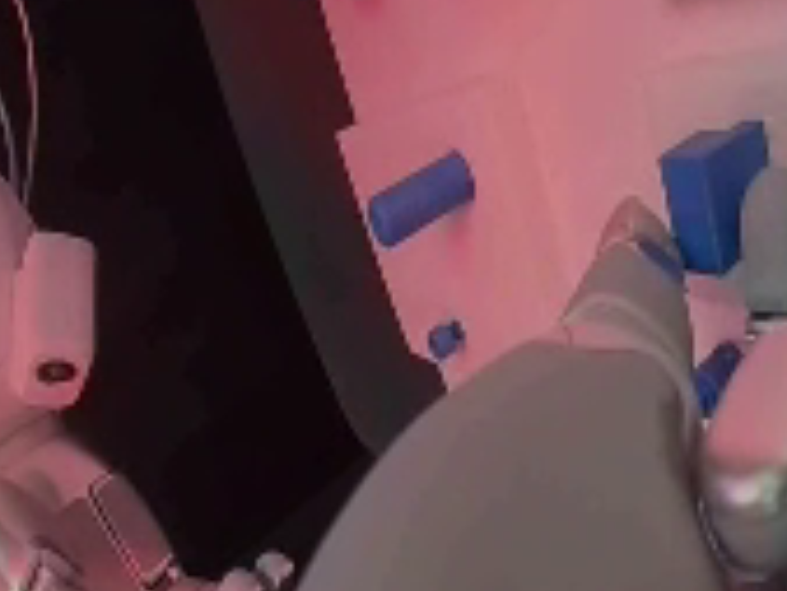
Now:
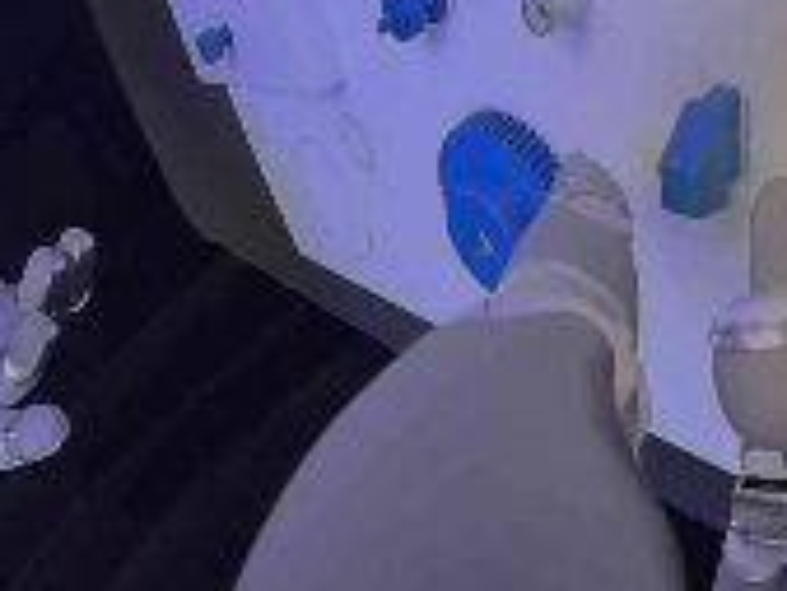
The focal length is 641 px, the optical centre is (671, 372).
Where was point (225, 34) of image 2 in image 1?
[456, 332]
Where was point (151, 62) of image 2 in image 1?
[334, 309]
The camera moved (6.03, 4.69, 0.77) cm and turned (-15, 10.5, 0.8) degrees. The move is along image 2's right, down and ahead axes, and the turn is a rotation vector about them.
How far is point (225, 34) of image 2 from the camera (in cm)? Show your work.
Match in image 1: (456, 332)
Lens distortion: too large to triangulate
Estimated depth ≈ 23.9 cm
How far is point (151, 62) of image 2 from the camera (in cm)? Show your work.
Match in image 1: (334, 309)
Lens distortion: too large to triangulate
Estimated depth ≈ 39.1 cm
